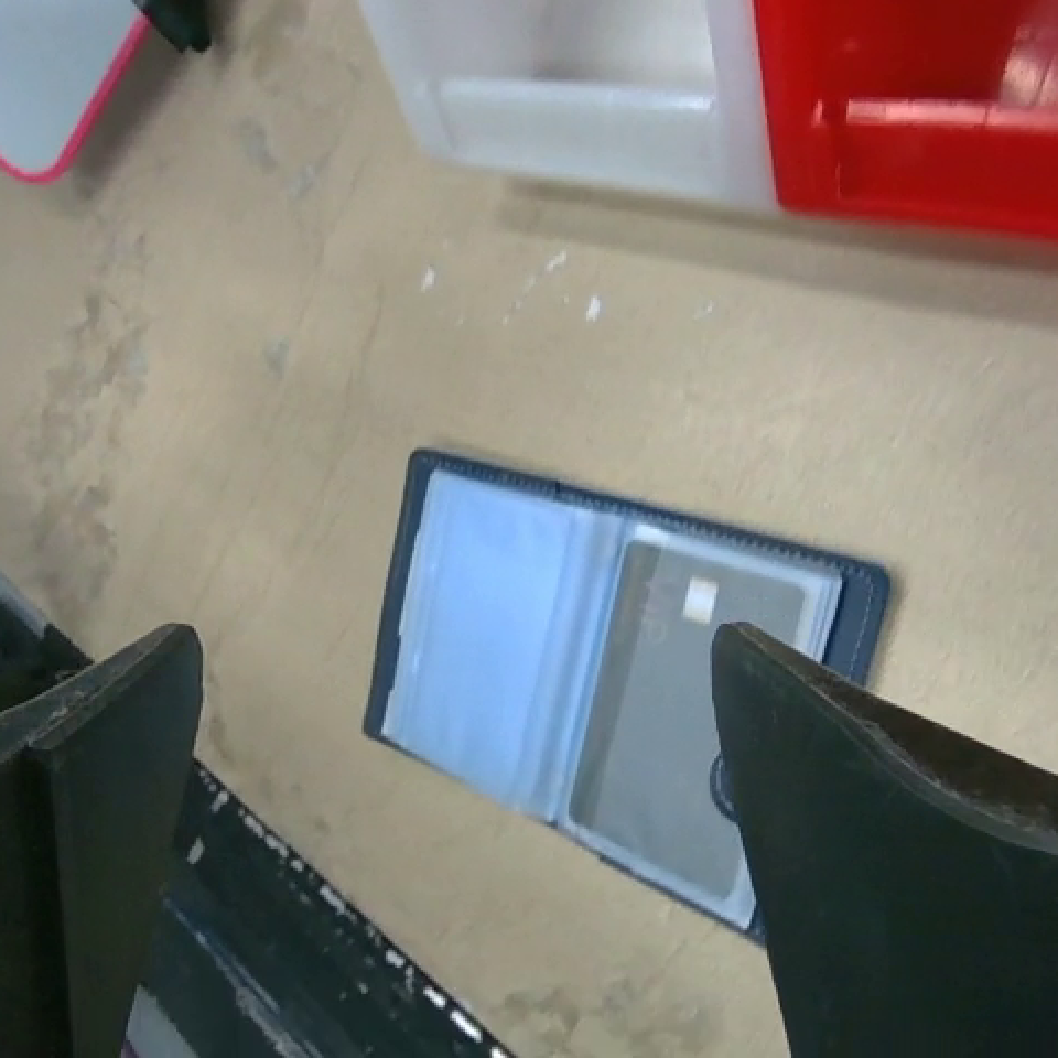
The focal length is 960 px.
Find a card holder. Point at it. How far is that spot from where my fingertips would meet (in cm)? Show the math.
Where the fingertips would meet: pixel (455, 643), depth ≈ 15.0 cm
Card holder: pixel (560, 596), depth ≈ 28.6 cm
Ahead = object depth − fingertip depth = 28.6 − 15.0 = 13.6 cm
Right of the fingertips ≈ 3.0 cm
Down from the fingertips ≈ 0.0 cm
Distance = √(ahead² + right² + down²) = √(13.6² + 3.0² + 0.0²) = 13.9 cm
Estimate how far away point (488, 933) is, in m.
0.314
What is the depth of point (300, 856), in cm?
37.5
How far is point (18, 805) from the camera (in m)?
0.088
